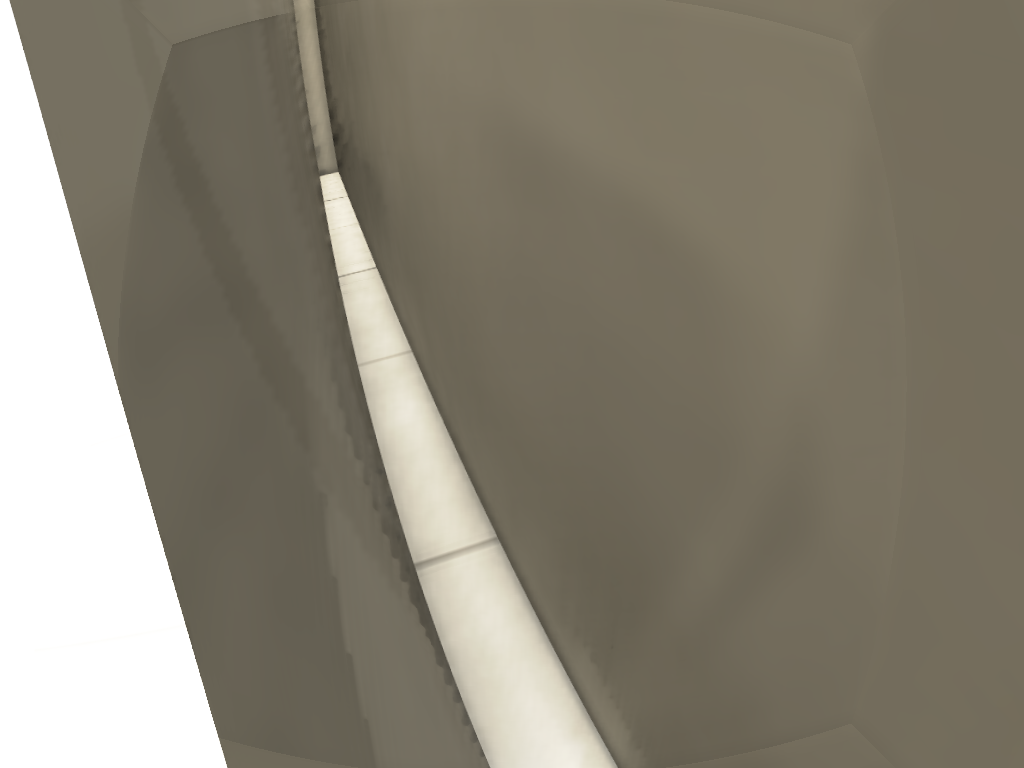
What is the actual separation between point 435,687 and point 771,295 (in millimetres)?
128

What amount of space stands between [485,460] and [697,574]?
272 mm

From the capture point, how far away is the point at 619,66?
0.101 m

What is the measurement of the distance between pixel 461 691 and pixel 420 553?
139mm

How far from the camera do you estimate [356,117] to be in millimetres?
697

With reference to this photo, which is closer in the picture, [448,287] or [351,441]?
[351,441]

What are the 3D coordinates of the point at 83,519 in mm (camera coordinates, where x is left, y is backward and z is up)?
(538, -453, -170)

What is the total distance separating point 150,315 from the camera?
0.061ft

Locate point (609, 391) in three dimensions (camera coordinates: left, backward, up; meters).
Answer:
(-0.031, -0.158, -0.002)

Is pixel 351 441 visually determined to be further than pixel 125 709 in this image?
No

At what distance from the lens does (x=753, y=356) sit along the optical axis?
0.092 metres

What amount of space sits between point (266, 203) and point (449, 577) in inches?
15.62

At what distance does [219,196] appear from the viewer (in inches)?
1.42

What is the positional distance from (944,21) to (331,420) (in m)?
0.120

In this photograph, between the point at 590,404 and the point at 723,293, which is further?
the point at 590,404

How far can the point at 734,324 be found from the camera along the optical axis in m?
0.095

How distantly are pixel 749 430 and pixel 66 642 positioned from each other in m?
0.607

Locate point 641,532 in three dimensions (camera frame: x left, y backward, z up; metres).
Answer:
(-0.044, -0.161, -0.050)

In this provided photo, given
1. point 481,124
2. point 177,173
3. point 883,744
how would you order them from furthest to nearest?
point 481,124
point 883,744
point 177,173

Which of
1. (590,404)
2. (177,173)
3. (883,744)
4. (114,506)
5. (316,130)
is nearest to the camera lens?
(177,173)

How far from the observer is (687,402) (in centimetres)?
11.8

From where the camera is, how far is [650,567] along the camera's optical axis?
160 mm

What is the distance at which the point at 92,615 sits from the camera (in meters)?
0.351
